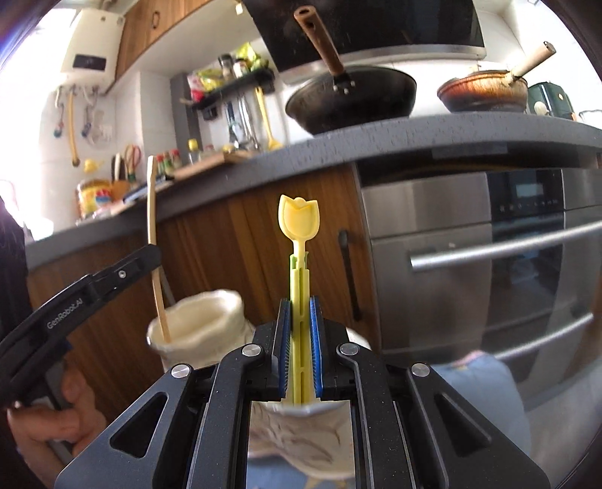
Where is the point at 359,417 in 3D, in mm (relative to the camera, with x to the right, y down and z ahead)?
(16, 47, 51)

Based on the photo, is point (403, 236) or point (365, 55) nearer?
point (403, 236)

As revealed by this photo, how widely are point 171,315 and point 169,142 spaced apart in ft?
3.422

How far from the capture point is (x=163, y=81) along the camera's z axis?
803mm

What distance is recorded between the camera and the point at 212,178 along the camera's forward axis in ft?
1.140

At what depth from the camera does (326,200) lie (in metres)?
0.334

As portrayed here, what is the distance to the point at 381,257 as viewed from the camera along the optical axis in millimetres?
333

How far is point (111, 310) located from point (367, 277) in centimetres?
49.9

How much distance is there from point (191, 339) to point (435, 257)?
28.9cm

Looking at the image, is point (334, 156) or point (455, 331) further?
point (455, 331)

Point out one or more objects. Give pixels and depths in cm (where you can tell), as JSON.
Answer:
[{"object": "grey countertop", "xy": [433, 139], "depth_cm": 23.8}, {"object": "white holder", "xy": [196, 324], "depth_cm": 18.3}, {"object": "steel oven", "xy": [489, 263]}, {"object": "yellow spoon", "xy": [299, 221], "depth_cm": 12.8}]

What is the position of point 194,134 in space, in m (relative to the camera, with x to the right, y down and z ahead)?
(-0.512, -0.548, 0.932)

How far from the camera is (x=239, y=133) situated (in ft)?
2.856

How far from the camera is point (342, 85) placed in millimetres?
384

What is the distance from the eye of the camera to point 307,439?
10.0cm

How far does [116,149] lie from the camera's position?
0.795 m

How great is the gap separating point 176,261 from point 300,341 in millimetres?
452

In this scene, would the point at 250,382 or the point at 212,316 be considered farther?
the point at 212,316
